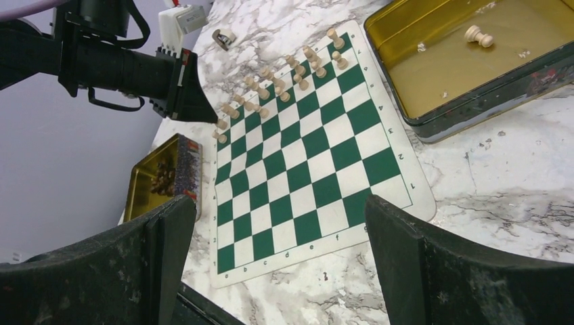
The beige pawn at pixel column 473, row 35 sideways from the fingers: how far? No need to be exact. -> Roughly 0.21 metres to the right for the beige pawn at pixel column 473, row 35.
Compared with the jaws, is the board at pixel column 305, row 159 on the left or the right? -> Easy: right.
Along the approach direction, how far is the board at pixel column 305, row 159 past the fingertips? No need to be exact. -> About 0.19 metres, forward only.
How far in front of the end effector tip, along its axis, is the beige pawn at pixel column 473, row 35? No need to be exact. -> 0.23 metres along the approach axis.
